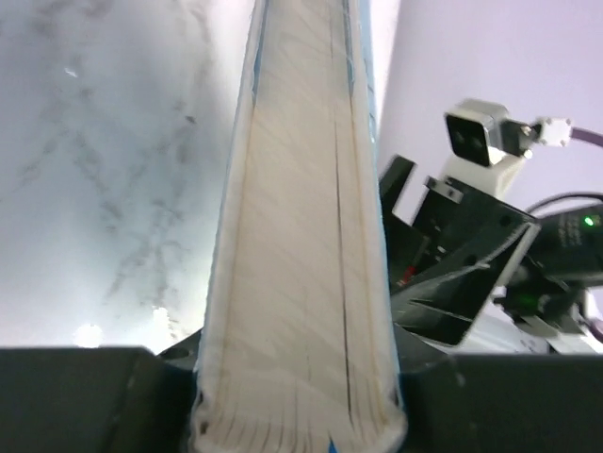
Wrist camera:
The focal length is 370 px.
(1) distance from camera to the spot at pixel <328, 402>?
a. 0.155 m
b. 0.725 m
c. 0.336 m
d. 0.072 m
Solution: d. 0.072 m
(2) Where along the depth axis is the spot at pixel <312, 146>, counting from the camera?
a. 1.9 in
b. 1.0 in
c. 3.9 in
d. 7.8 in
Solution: c. 3.9 in
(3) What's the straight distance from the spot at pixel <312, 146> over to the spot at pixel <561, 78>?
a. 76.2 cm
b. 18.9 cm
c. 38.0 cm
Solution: a. 76.2 cm
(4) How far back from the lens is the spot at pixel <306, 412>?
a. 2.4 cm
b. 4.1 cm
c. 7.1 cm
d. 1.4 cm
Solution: c. 7.1 cm
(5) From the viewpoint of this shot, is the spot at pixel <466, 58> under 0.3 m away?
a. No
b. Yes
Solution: a. No
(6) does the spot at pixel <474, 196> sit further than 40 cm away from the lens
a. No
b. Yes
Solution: a. No
